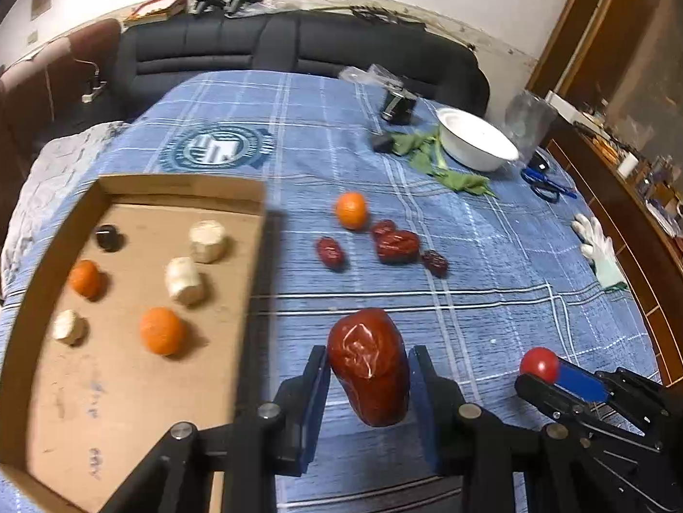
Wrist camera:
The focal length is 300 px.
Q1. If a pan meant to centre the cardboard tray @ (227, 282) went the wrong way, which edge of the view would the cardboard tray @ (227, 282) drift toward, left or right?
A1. Left

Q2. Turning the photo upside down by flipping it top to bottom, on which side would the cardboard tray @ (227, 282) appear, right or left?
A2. Left

